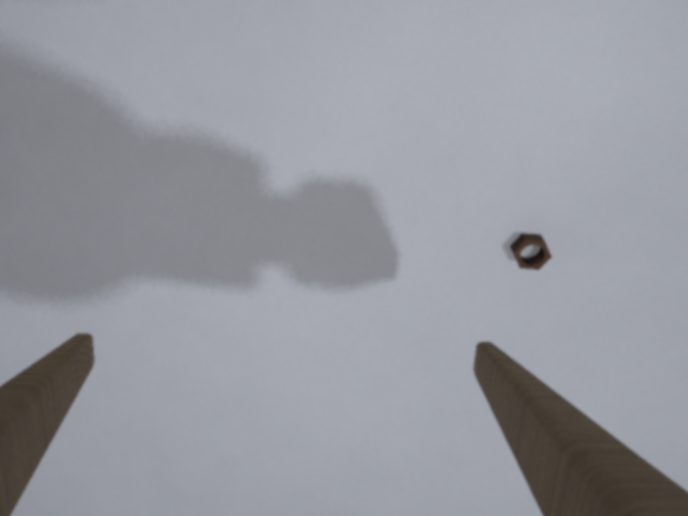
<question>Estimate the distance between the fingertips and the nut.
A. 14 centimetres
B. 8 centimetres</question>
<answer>B.</answer>
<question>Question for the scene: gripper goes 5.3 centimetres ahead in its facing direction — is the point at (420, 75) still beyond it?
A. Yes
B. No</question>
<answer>B.</answer>
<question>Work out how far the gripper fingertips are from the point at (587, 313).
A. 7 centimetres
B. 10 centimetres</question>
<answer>B.</answer>
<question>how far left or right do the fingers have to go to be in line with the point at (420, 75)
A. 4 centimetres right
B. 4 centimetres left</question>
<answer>A.</answer>
